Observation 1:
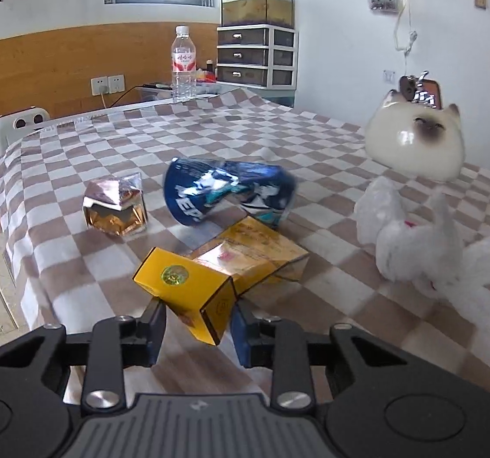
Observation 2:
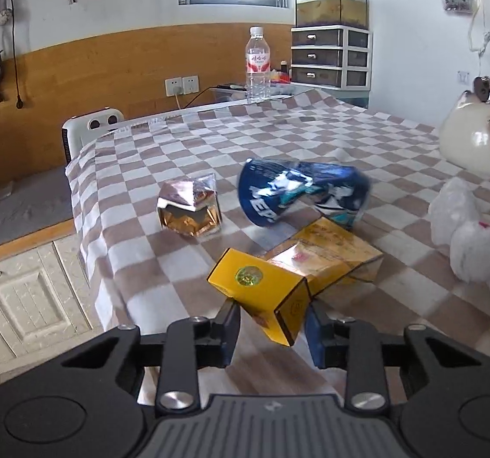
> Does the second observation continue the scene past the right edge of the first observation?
No.
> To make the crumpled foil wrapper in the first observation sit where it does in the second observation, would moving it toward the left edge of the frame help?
No.
